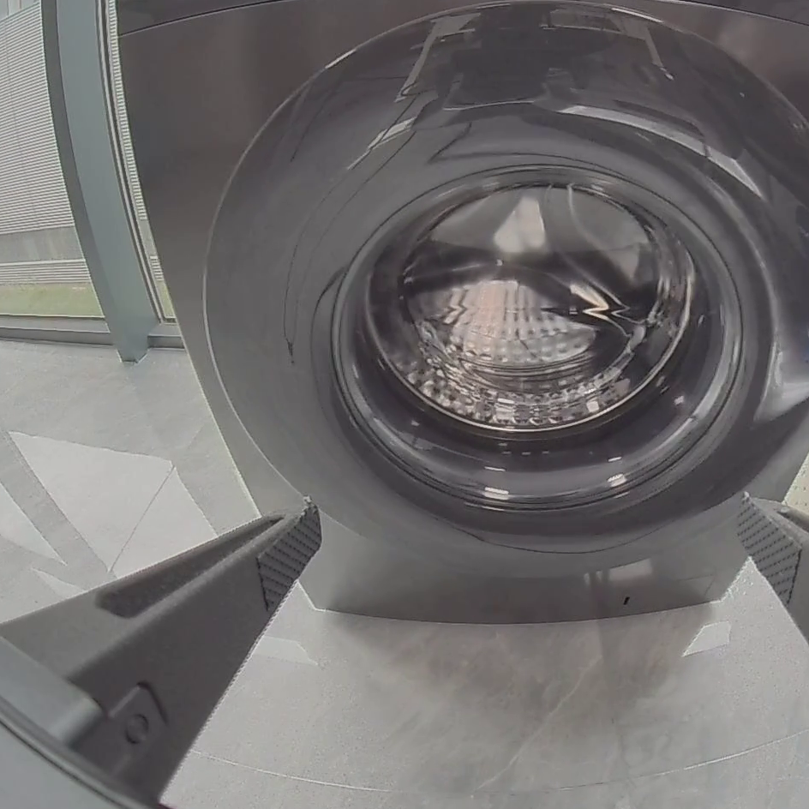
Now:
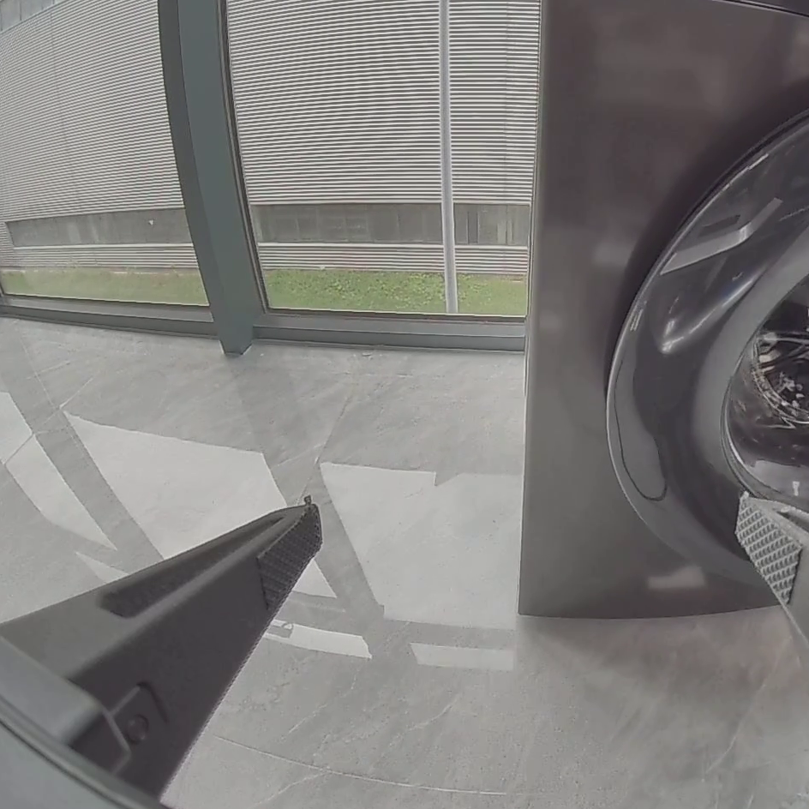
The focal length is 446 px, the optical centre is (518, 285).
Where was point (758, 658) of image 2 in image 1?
[558, 675]
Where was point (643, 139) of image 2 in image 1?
[200, 151]
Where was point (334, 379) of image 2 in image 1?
hidden
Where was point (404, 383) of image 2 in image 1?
hidden
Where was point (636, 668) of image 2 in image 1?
[422, 672]
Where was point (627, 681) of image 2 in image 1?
[410, 683]
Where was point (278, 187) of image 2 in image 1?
hidden
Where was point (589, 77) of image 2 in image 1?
[153, 106]
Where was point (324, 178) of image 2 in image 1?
hidden
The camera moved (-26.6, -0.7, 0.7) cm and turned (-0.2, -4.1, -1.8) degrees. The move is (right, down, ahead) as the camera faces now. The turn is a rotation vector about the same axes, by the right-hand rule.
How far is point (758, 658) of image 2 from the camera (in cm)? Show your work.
Match in image 1: (558, 675)
Lens distortion: too large to triangulate
Depth by eye: about 45.8 cm
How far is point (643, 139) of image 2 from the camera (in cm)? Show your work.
Match in image 1: (200, 151)
Lens distortion: too large to triangulate
Depth by eye: about 25.8 cm
